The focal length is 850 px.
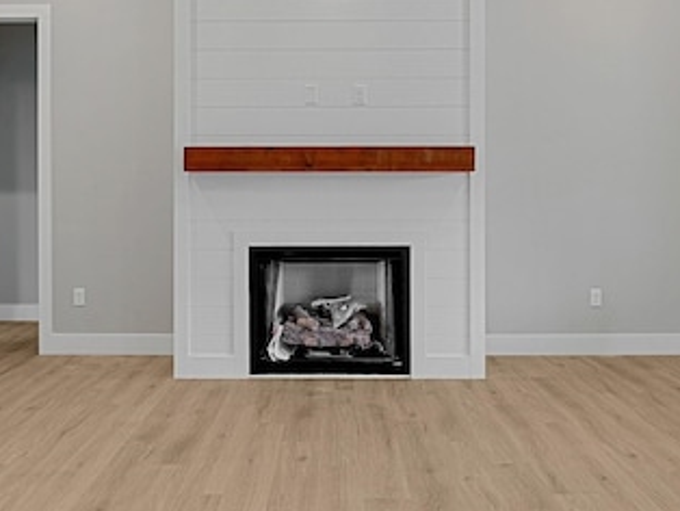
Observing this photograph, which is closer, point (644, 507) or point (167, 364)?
point (644, 507)

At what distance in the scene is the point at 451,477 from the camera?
3.20 m

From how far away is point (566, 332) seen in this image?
5.35 meters

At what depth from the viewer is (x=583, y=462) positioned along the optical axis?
337 cm

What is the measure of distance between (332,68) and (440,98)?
0.63m

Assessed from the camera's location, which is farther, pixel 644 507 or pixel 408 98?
pixel 408 98

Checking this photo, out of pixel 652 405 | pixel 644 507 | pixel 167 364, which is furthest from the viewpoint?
pixel 167 364

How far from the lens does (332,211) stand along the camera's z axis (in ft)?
15.5

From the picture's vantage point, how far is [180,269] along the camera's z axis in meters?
4.70

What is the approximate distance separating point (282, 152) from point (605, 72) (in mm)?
2134

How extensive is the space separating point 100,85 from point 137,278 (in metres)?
1.22

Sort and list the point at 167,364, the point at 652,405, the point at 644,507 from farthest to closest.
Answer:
the point at 167,364 > the point at 652,405 > the point at 644,507

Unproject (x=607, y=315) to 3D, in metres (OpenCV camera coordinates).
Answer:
(1.65, 0.35, 5.34)

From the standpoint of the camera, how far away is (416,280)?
15.5 ft

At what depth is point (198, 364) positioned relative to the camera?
15.5 feet

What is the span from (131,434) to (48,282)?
191 cm

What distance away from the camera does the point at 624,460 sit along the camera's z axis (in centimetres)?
340

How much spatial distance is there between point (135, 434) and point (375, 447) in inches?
40.9

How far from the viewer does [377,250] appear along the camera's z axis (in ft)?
15.6

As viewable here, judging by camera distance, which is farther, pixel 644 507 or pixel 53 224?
pixel 53 224

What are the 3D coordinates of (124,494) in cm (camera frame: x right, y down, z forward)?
(-75, 82, 303)

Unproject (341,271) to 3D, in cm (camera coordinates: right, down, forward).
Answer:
(0, 8, 485)

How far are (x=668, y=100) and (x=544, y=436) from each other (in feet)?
8.41
